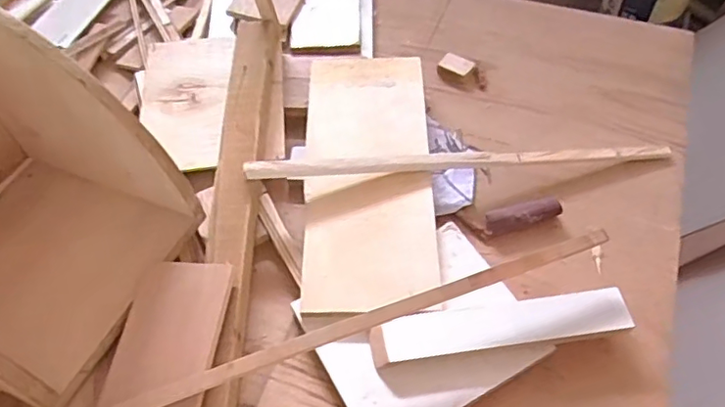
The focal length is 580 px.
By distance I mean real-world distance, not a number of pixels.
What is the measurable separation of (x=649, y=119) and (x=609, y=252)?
260 mm

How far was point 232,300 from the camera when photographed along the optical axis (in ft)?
2.205

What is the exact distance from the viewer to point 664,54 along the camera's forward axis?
3.058 feet

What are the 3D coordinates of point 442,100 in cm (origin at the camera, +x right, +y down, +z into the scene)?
(12.8, -16.6, 92.9)

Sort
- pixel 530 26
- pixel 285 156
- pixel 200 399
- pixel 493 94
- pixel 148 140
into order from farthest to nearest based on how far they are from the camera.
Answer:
pixel 530 26 → pixel 493 94 → pixel 285 156 → pixel 148 140 → pixel 200 399

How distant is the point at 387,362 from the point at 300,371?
0.107m

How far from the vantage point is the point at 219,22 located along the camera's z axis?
1.000 metres

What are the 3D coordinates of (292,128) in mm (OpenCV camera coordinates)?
(-106, -113, 875)

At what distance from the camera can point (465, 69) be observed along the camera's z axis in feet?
3.112

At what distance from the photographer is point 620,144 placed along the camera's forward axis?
868 millimetres

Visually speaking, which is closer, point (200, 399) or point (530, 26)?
point (200, 399)

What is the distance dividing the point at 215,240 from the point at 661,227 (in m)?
0.585

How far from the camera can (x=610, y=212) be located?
0.775m

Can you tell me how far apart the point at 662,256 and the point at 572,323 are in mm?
180

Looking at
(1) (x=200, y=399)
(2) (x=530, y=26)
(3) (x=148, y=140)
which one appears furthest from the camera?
(2) (x=530, y=26)

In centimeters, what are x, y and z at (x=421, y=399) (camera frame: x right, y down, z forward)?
(6.4, 21.3, 62.9)

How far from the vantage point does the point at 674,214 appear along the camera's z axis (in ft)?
2.556

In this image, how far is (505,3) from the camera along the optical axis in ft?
3.499

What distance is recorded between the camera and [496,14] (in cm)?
105.0

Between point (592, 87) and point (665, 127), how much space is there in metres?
0.127

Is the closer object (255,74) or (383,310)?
(383,310)

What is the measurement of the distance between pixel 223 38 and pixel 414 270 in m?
0.526

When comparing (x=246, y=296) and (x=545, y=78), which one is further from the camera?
(x=545, y=78)
